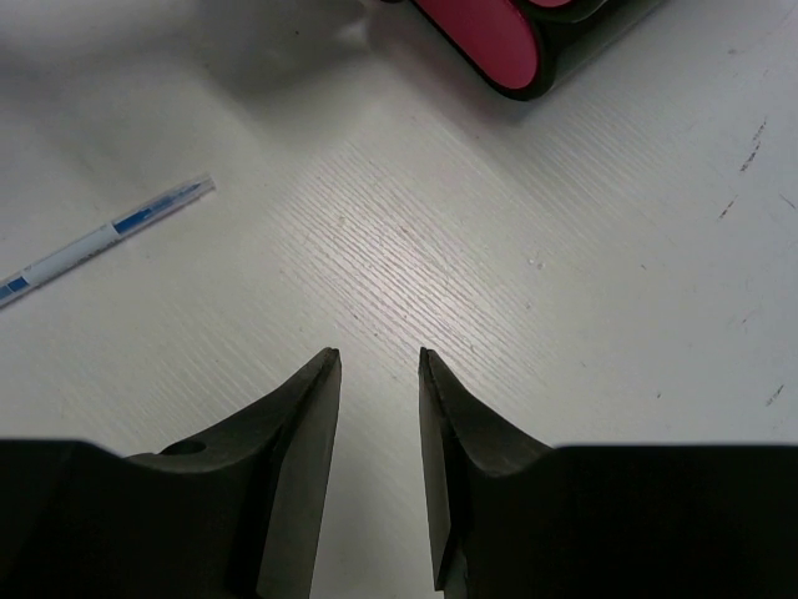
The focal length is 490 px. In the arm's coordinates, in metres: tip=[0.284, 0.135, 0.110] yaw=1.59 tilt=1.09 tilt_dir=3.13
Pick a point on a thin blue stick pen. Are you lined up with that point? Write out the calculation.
Thin blue stick pen: at (43, 271)
Where the gripper would land if lowered straight down: (373, 378)
Gap right in the image ~ -0.164 m
Gap up in the image ~ 0.049 m
Image right, in the arm's axes = (cos(yaw), sin(yaw)) = (cos(1.59), sin(1.59)) = (-0.019, 1.000)
Image up, in the arm's axes = (-sin(yaw), cos(yaw)) = (-1.000, -0.019)
Move = gap right * image right + gap up * image up = -0.164 * (-0.019, 1.000) + 0.049 * (-1.000, -0.019) = (-0.046, -0.165) m
Target = tip + move = (0.284, 0.135) + (-0.046, -0.165) = (0.238, -0.030) m
Distance to move = sqrt((-0.046)**2 + (-0.165)**2) = 0.171 m
Lined up (within 0.02 m)? 0.171 >= 0.02, so no
